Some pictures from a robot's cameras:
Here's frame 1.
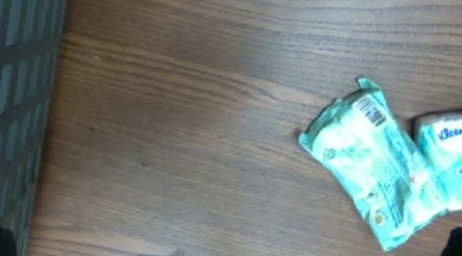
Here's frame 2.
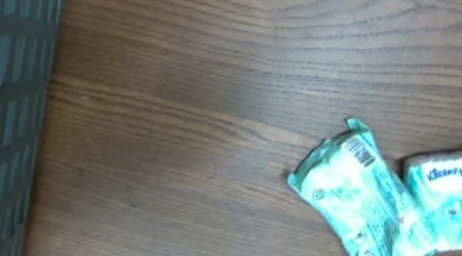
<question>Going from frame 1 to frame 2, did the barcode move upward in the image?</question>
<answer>no</answer>
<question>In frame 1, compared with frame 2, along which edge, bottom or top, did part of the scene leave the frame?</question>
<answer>top</answer>
